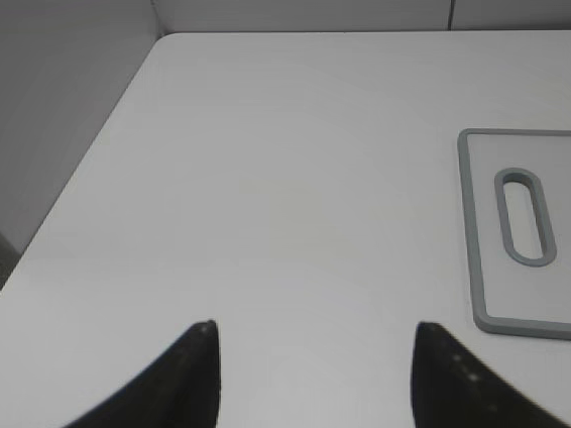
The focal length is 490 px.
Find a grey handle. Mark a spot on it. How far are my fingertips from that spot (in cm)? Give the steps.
Where the fingertips would meet: pixel (315, 360), depth ≈ 12.0 cm
Grey handle: pixel (520, 176), depth ≈ 45.8 cm
Forward = object depth - fingertip depth = 45.8 - 12.0 = 33.8 cm
Right of the fingertips ≈ 19.4 cm
Down from the fingertips ≈ -7.9 cm
Straight-line distance = √(forward² + right² + down²) = √(33.8² + 19.4² + (-7.9)²) = 39.8 cm
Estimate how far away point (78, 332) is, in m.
0.396
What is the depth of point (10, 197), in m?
0.440
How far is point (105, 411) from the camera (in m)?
0.080
